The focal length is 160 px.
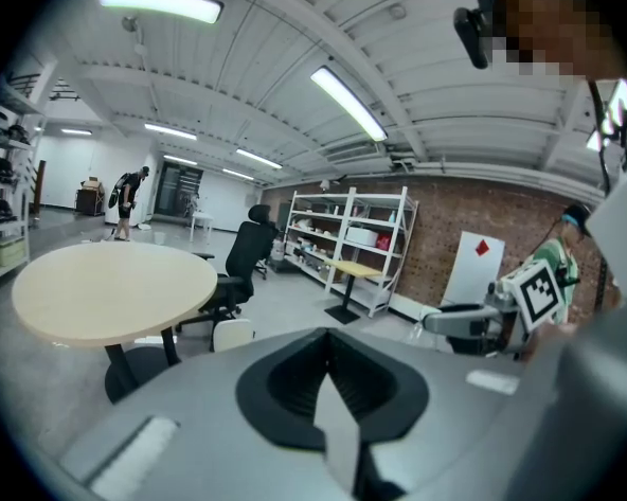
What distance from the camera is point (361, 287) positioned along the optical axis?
9.743ft

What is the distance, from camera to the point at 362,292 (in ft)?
8.833

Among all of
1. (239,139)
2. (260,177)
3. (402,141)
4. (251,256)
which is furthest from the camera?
(260,177)

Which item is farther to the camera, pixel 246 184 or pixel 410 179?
pixel 246 184

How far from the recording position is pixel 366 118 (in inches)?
55.83

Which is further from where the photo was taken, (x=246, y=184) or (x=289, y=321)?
(x=246, y=184)

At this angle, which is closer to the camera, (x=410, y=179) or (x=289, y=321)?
(x=289, y=321)

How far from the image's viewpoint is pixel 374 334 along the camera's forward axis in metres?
1.768

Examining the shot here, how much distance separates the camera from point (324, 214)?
316.4 cm

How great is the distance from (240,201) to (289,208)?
2.437 meters

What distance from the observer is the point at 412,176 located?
2.424 meters

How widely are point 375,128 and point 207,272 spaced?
219.4 centimetres

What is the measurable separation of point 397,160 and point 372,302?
7.761 feet

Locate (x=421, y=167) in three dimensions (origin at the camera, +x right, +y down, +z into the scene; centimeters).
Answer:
(169.8, -133.0, 205.6)

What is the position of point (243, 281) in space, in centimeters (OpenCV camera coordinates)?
(-50.2, 21.7, 107.5)

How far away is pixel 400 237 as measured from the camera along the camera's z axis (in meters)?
2.471

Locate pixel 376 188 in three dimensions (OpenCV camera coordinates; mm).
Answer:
(1277, -1286, 2982)

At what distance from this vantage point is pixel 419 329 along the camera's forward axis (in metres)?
0.177

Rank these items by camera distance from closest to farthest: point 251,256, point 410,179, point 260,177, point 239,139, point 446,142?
point 251,256 < point 446,142 < point 410,179 < point 239,139 < point 260,177

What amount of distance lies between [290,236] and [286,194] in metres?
1.746

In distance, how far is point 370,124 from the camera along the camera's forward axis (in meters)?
1.503

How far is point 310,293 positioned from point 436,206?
2.557 m

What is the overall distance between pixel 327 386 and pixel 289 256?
3.438 meters
